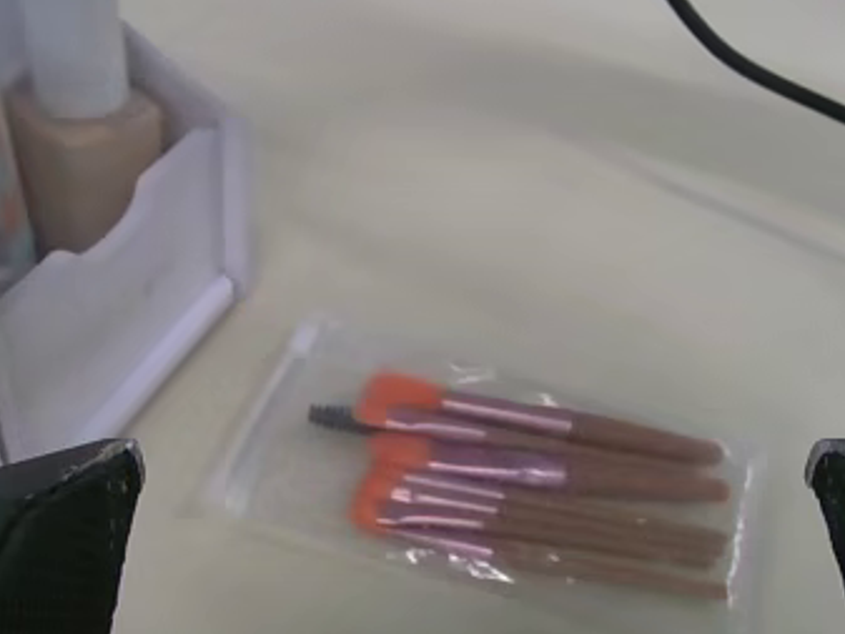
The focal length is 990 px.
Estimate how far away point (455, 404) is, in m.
0.311
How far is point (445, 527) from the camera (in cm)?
27.8
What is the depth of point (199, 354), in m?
0.326
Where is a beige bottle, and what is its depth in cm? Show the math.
Pixel: (89, 134)
Edges: (11, 97), (127, 72)
Size in the image = √((127 - 11)² + (97 - 72)²) = 119 px
Real size ≈ 3.2 cm
Depth = focal length × real size / size in the image = 990 × 3.2 / 119 = 26.6 cm
